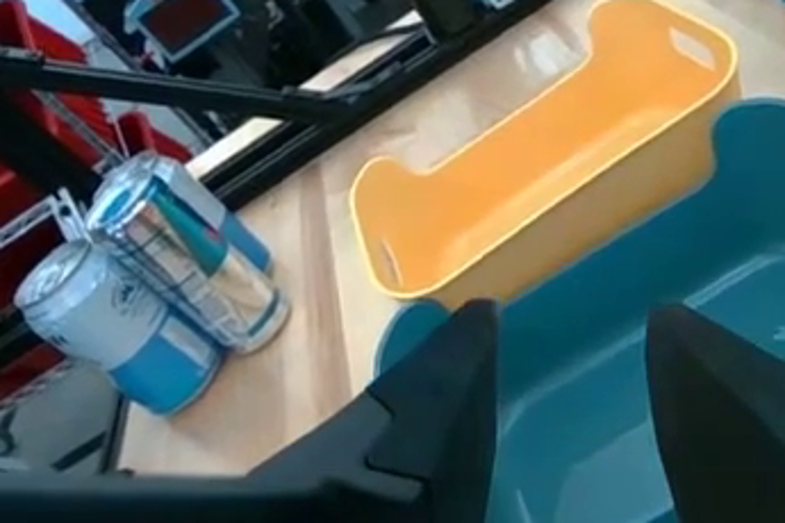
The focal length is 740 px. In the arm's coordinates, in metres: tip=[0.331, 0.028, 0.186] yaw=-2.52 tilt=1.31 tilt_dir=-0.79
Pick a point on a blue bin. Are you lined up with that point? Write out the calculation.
Blue bin: pixel (770, 248)
Going straight down, the gripper lands: below the picture
Gap right in the picture ≈ 0.018 m
Gap up in the picture ≈ 0.176 m
Picture right, in the arm's axes = (cos(yaw), sin(yaw)) = (cos(-2.52), sin(-2.52)) = (-0.813, -0.582)
Picture up, in the arm's axes = (-sin(yaw), cos(yaw)) = (0.582, -0.813)
Move = gap right × picture right + gap up × picture up = 0.018 × (-0.813, -0.582) + 0.176 × (0.582, -0.813) = (0.088, -0.154) m
New position = tip + move = (0.331, 0.028) + (0.088, -0.154) = (0.419, -0.126) m
Length of the move = √(0.088² + (-0.154)²) = 0.177 m
Lined up (within 0.02 m)? 0.177 ≥ 0.02, so no
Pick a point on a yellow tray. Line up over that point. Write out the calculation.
Yellow tray: pixel (472, 226)
Going straight down, the gripper lands: below the picture
Gap right in the picture ≈ -0.144 m
Gap up in the picture ≈ 0.283 m
Picture right, in the arm's axes = (cos(yaw), sin(yaw)) = (cos(-2.52), sin(-2.52)) = (-0.813, -0.582)
Picture up, in the arm's axes = (-sin(yaw), cos(yaw)) = (0.582, -0.813)
Move = gap right × picture right + gap up × picture up = -0.144 × (-0.813, -0.582) + 0.283 × (0.582, -0.813) = (0.282, -0.146) m
New position = tip + move = (0.331, 0.028) + (0.282, -0.146) = (0.613, -0.118) m
Length of the move = √(0.282² + (-0.146)²) = 0.318 m
Lined up already (within 0.02 m)? 0.318 ≥ 0.02, so no
